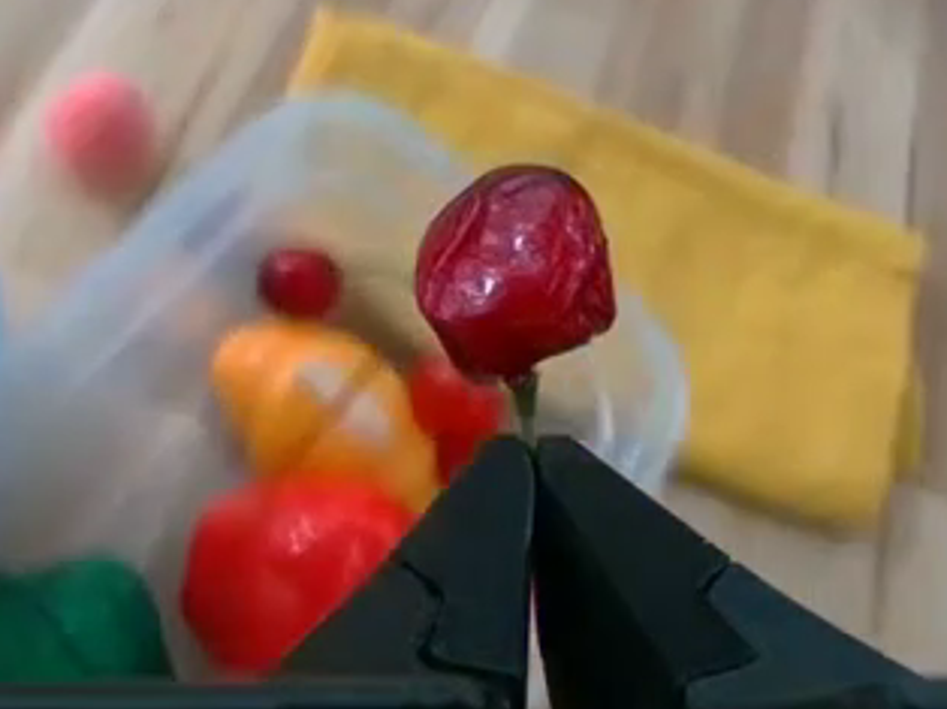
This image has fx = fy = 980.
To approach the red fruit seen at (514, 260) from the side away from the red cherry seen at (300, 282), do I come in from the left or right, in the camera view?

Right.

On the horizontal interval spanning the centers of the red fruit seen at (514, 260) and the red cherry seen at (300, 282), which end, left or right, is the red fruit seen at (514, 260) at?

Right.

